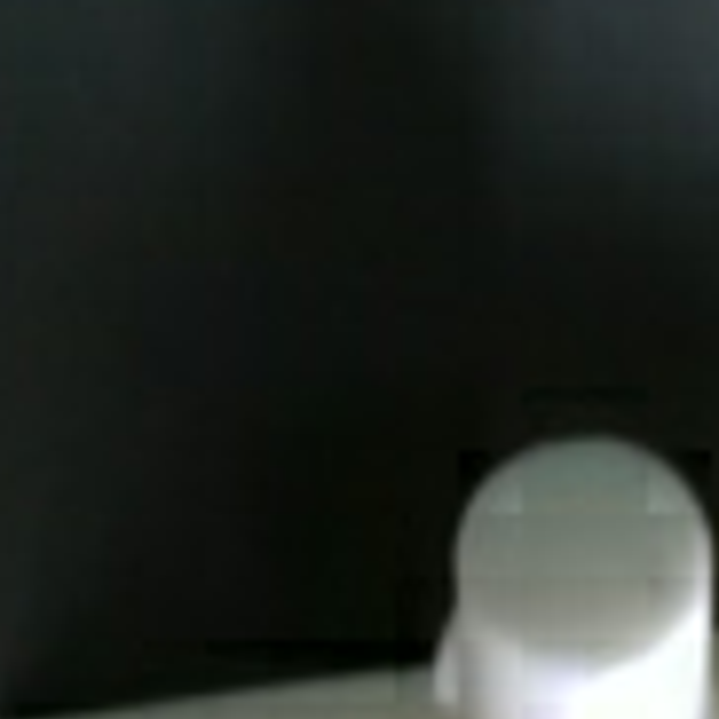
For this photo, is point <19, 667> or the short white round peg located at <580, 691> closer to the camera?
Looks like the short white round peg located at <580, 691>.
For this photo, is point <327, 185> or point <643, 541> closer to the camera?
Looks like point <643, 541>.
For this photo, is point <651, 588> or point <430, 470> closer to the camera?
Looks like point <651, 588>.
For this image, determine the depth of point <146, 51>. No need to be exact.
I'd estimate 119 mm.
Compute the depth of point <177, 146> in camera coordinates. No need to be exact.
Somewhere near 121 mm.
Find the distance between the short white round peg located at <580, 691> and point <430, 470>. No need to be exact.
approx 42 mm
